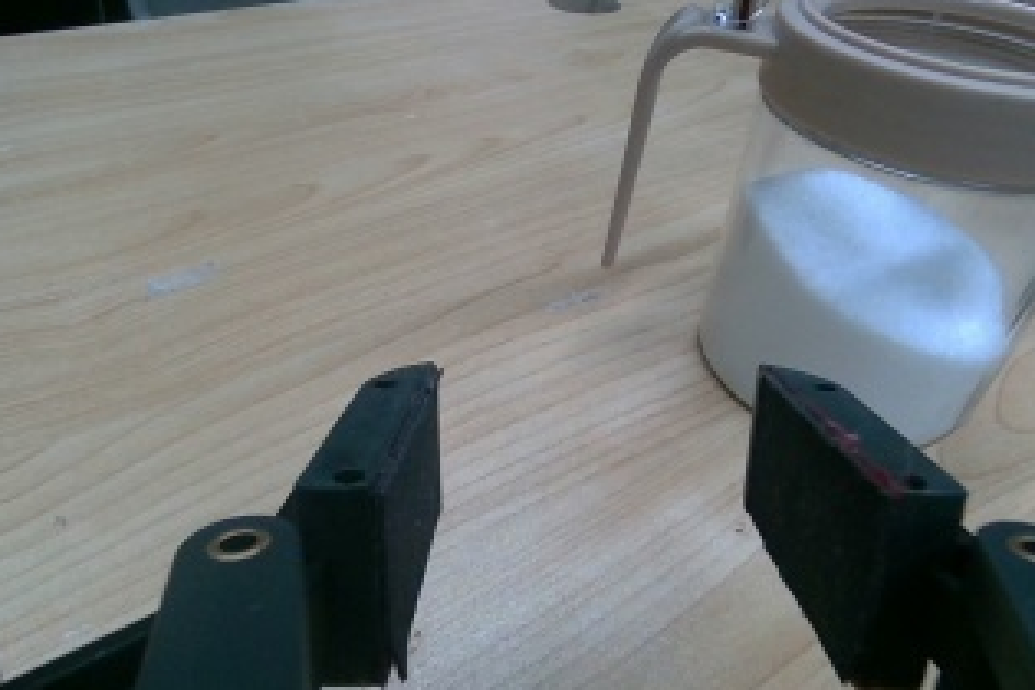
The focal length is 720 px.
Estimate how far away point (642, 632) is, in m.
0.145
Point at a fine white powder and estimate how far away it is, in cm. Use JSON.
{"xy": [855, 297], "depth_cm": 16.2}
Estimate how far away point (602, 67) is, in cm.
38.8
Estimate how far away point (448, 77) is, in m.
0.365
